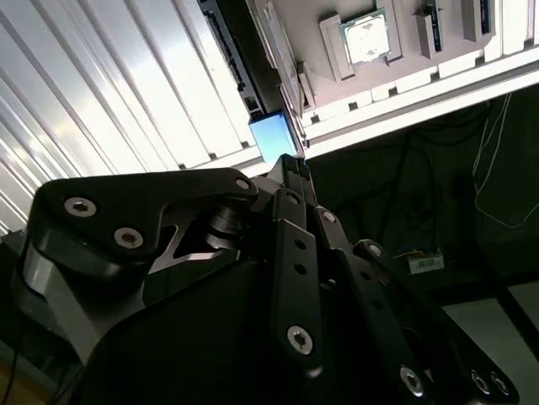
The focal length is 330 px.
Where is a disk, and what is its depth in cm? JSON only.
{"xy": [271, 137], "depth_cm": 18.8}
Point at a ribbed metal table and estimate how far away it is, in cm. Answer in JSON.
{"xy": [127, 94], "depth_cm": 33.8}
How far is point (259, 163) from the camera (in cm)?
37.7
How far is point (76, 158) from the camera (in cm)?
38.3
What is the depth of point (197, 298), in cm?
7.2
